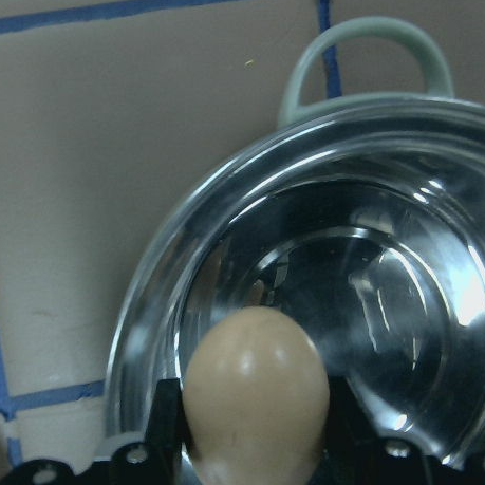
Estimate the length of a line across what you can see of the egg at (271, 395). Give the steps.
True size ≈ 4.3 cm
Edges: (183, 395), (329, 395)
Apparent size = 329 - 183 = 146 px
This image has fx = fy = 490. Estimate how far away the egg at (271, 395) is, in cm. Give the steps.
Depth = focal length * true size / apparent size = 490 * 4.3 / 146 = 14.4 cm
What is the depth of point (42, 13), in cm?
29.6
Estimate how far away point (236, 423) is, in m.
0.137
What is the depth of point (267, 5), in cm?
30.3
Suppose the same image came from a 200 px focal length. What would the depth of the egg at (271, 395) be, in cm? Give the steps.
Depth = focal length * true size / apparent size = 200 * 4.3 / 146 = 5.9 cm
